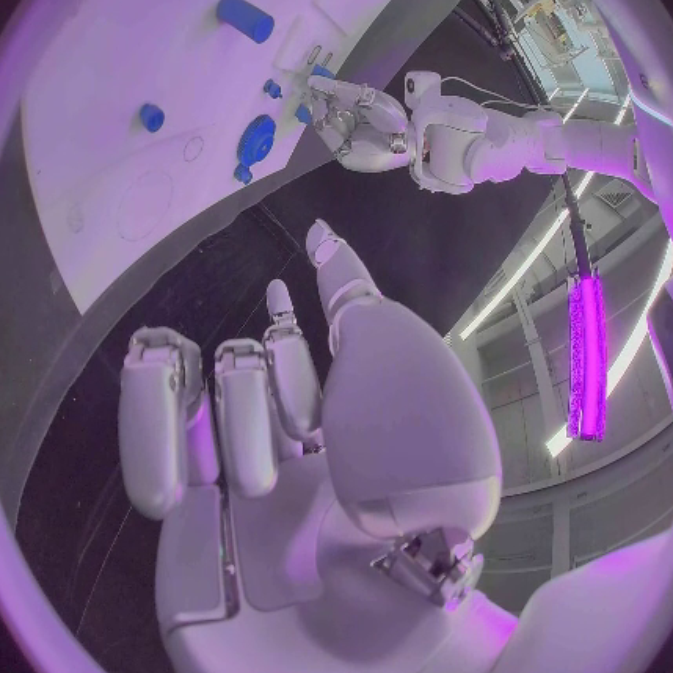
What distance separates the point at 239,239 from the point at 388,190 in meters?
0.726

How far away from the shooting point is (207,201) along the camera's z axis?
0.739ft

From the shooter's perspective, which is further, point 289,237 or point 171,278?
point 289,237

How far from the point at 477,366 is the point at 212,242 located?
274.4 centimetres

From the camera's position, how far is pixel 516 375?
203.6 centimetres

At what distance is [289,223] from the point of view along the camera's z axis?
0.866 meters

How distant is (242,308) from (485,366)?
9.025 feet

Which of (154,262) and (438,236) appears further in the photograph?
(438,236)

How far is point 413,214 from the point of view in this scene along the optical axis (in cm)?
99.3

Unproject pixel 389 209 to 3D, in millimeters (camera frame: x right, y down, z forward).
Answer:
(274, -521, 987)

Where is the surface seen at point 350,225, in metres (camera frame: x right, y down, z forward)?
(0.072, -0.457, 1.023)

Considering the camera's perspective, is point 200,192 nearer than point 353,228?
Yes

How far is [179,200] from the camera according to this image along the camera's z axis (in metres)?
0.172

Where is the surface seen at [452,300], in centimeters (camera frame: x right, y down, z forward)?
(72.9, -17.7, 120.2)

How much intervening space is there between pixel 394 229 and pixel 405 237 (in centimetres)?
7.2

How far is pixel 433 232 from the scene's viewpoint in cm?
103.1

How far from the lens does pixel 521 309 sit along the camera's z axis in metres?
1.923

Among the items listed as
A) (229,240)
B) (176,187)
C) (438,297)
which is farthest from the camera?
(438,297)

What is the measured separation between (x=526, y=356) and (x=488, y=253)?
178.2 centimetres

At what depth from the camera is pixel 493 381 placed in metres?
2.204

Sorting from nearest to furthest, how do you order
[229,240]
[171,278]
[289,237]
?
[171,278] → [229,240] → [289,237]

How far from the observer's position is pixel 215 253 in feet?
2.167

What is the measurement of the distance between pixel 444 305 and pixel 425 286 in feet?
0.582
